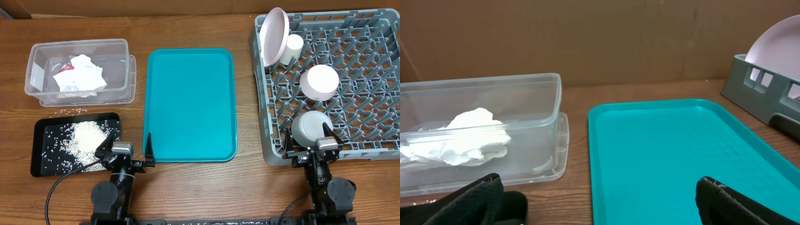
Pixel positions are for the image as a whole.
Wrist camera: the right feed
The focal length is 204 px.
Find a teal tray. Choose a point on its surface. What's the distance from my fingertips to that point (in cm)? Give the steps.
Where the fingertips would meet: pixel (598, 184), depth ≈ 9.5 cm
Teal tray: pixel (681, 156), depth ≈ 34.6 cm
Ahead = object depth − fingertip depth = 34.6 − 9.5 = 25.1 cm
Right of the fingertips ≈ 13.9 cm
Down from the fingertips ≈ 4.1 cm
Total distance = √(ahead² + right² + down²) = √(25.1² + 13.9² + 4.1²) = 29.0 cm
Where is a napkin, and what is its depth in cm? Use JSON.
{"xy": [459, 137], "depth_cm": 25.9}
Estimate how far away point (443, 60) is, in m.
0.544
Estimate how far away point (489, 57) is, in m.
0.550
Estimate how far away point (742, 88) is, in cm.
48.4
